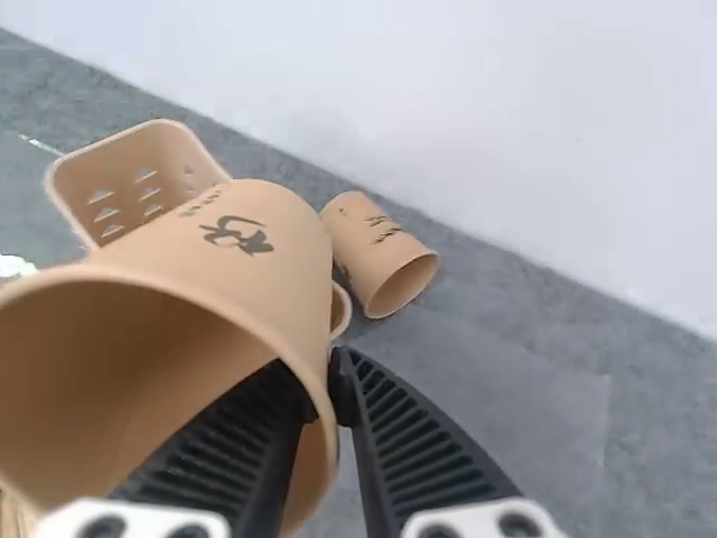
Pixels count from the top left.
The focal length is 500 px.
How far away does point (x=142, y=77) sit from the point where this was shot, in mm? About 461 mm from the camera.
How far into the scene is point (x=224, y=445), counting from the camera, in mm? Around 91 mm.
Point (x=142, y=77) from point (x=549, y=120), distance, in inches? It's about 14.0 in.
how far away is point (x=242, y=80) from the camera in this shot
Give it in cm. 42.9 cm.
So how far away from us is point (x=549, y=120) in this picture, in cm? 37.3 cm or so.
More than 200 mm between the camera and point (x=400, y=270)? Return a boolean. True
